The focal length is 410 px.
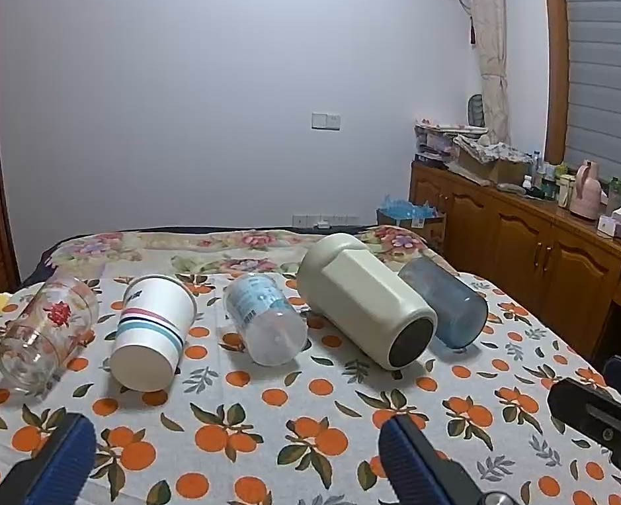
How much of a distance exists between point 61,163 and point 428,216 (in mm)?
2019

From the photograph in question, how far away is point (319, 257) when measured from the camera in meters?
0.40

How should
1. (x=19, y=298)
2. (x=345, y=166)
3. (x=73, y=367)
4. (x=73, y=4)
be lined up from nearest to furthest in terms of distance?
(x=73, y=367), (x=19, y=298), (x=73, y=4), (x=345, y=166)

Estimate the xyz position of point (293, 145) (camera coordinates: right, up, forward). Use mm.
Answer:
(-84, 612, 2282)

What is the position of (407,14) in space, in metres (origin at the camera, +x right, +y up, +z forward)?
(0.657, 1.490, 2.179)

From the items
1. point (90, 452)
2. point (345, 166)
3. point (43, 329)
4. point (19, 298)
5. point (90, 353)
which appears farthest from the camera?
point (345, 166)

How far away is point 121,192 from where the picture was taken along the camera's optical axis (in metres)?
2.07

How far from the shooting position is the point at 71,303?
1.015 feet

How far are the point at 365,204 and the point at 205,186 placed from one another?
990mm

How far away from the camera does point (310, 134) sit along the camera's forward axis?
2290 millimetres

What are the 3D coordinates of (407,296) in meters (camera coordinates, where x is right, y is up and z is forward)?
(0.086, -0.037, 0.350)

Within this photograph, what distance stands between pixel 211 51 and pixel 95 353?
2039 millimetres

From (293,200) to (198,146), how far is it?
2.080ft

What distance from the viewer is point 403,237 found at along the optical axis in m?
1.58

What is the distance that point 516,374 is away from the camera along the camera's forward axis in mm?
372

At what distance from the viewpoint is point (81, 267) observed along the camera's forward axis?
1.08 meters

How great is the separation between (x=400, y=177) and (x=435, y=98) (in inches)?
22.94

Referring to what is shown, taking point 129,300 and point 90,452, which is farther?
point 129,300

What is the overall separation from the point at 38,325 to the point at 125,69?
6.658 feet

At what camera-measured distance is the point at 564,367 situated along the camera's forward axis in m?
0.39

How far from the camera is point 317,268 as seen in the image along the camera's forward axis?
0.40m

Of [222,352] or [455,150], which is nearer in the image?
[222,352]

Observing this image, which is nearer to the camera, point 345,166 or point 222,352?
point 222,352
